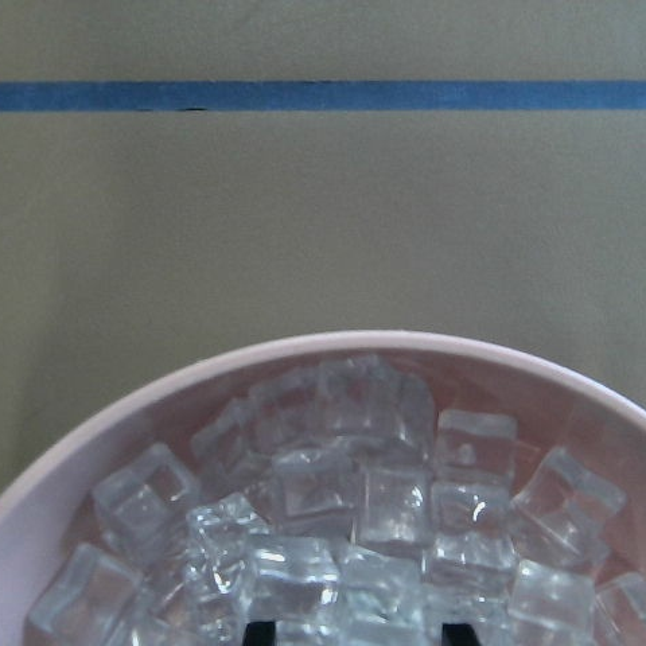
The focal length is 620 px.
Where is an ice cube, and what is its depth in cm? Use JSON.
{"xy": [144, 498], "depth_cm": 17.6}
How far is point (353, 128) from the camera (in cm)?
22.0
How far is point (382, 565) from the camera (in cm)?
16.8
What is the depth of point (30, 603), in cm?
16.8
